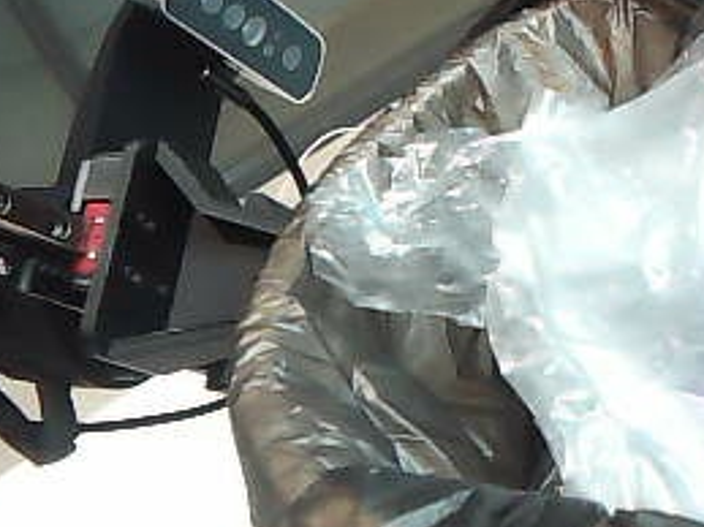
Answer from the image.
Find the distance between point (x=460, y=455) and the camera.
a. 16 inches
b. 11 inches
b.
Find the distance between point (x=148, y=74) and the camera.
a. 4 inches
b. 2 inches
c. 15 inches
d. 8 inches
c.
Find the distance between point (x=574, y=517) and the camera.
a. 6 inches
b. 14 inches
a.
